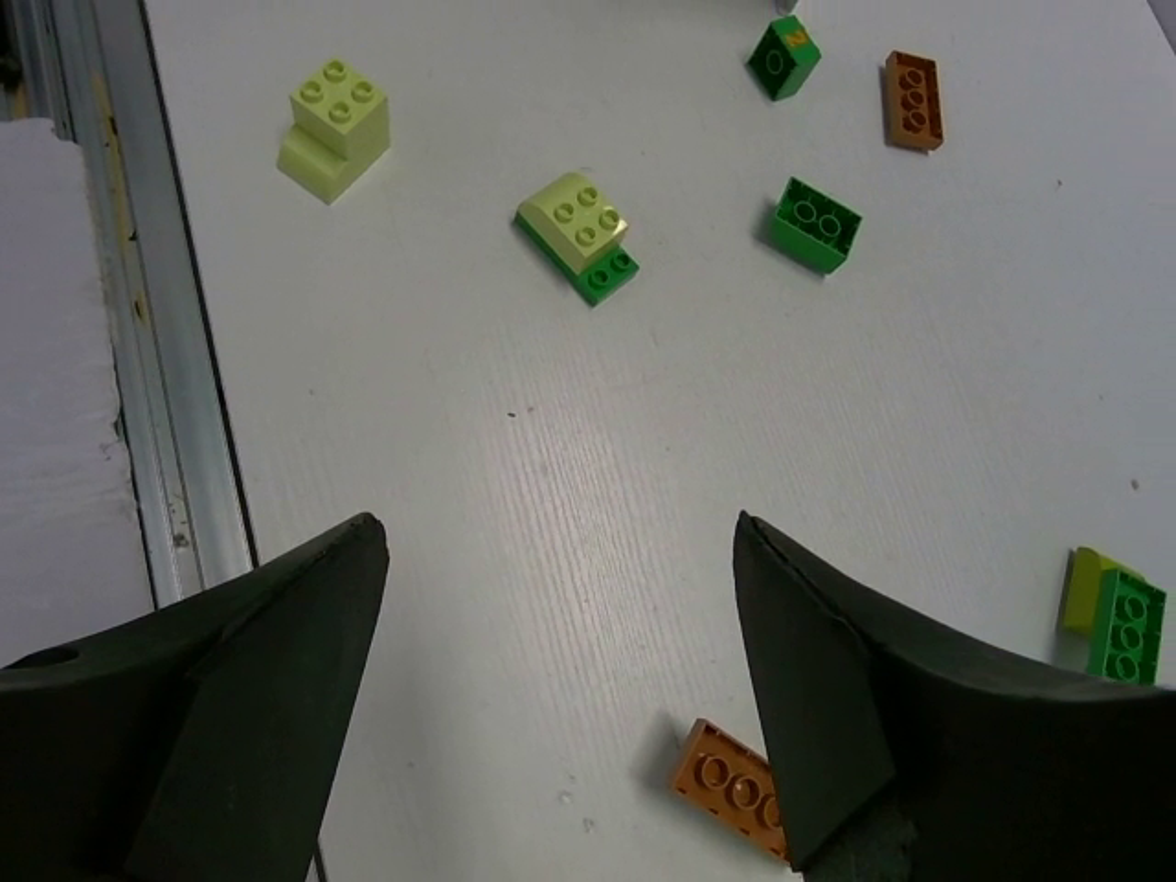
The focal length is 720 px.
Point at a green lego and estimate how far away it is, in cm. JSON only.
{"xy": [785, 56], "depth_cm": 42.4}
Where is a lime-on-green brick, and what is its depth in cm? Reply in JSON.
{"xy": [570, 212], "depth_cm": 35.5}
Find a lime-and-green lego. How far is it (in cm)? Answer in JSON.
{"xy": [340, 133], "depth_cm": 32.9}
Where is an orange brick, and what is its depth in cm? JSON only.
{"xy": [912, 78], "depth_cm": 46.7}
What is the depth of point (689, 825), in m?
0.321
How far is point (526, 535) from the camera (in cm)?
33.9
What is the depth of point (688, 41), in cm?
44.0
